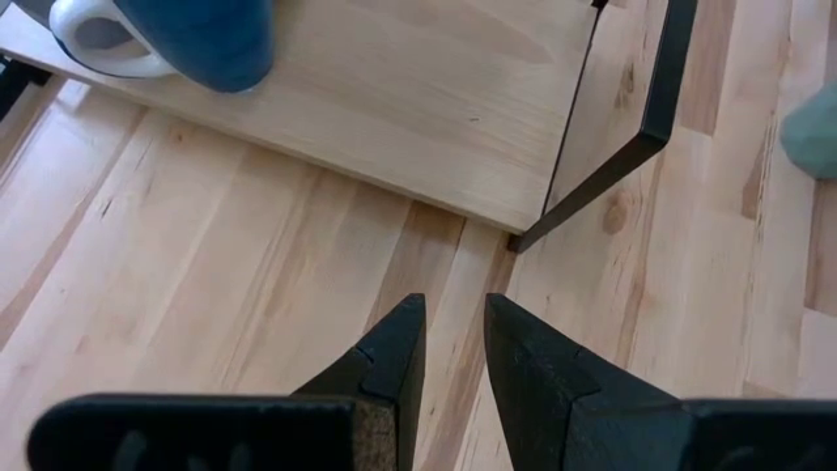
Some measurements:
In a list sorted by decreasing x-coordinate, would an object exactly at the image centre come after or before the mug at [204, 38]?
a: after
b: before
b
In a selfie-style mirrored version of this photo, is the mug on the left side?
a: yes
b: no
b
